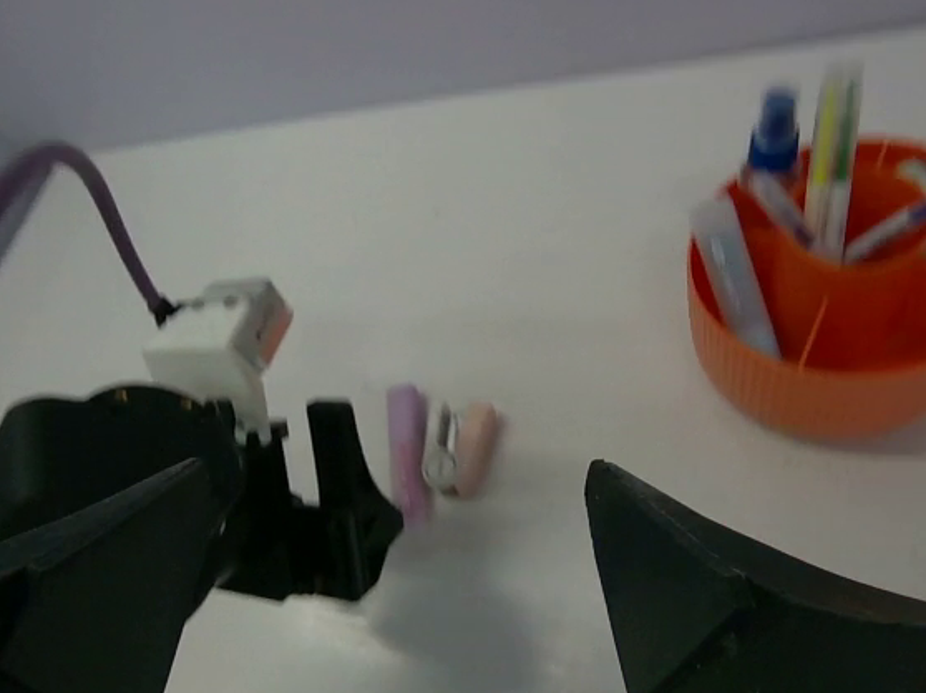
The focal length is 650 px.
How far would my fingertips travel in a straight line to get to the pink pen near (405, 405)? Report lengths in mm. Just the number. 320
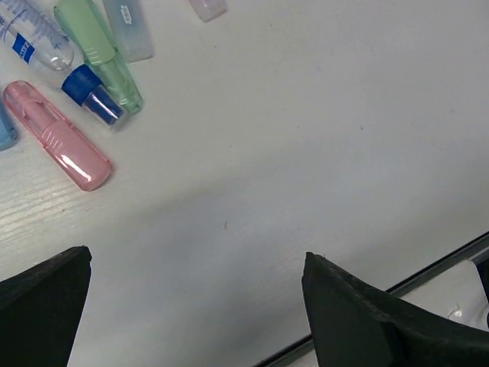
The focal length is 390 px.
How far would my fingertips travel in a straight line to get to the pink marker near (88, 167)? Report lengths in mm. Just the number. 141
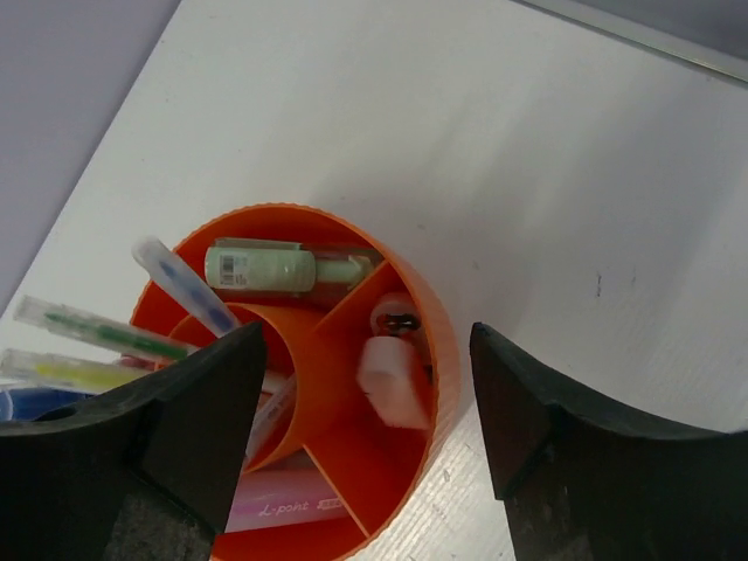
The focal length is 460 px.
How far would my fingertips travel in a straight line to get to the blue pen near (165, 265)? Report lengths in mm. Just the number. 82
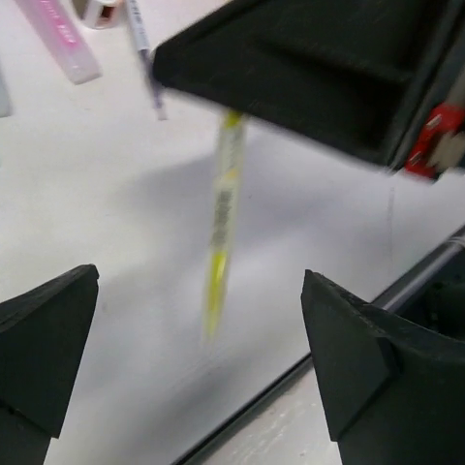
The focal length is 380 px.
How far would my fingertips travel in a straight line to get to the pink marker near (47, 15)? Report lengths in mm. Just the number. 214
